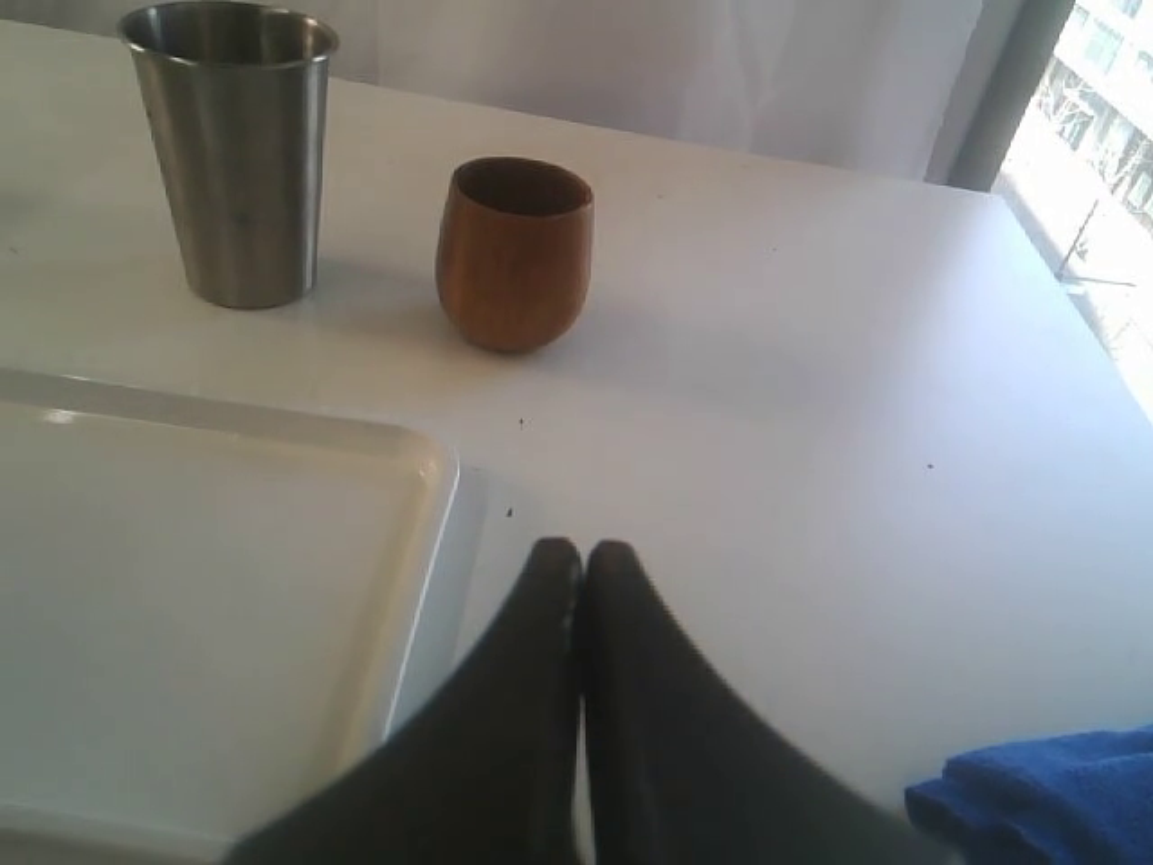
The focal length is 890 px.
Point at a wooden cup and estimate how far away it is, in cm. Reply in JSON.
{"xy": [514, 254], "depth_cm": 39.5}
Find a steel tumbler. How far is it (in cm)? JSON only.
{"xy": [235, 155], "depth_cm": 38.2}
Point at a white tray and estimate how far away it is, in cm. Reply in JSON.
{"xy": [217, 595], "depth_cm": 30.2}
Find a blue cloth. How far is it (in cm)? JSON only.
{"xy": [1054, 801], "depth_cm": 23.8}
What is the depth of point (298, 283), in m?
0.45
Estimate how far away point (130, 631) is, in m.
0.29
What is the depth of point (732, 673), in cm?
30.1
